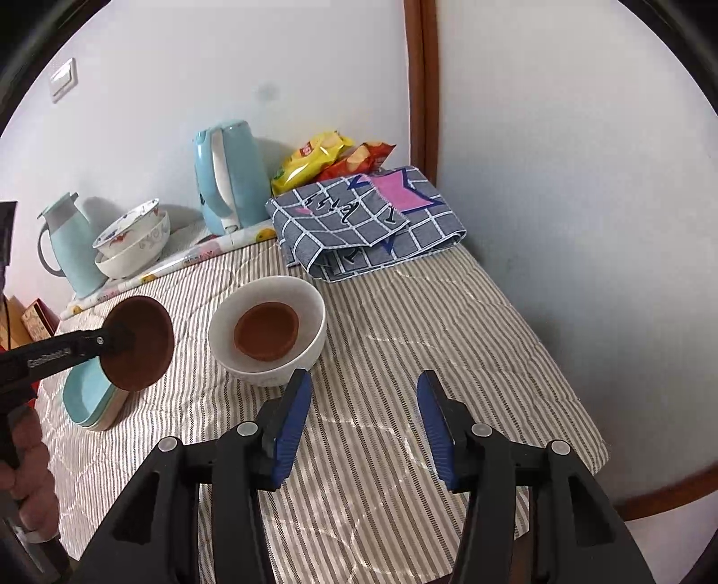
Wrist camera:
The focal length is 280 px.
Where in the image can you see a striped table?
404,315

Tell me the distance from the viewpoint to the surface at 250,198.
433 mm.

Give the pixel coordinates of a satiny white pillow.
No satiny white pillow in view.

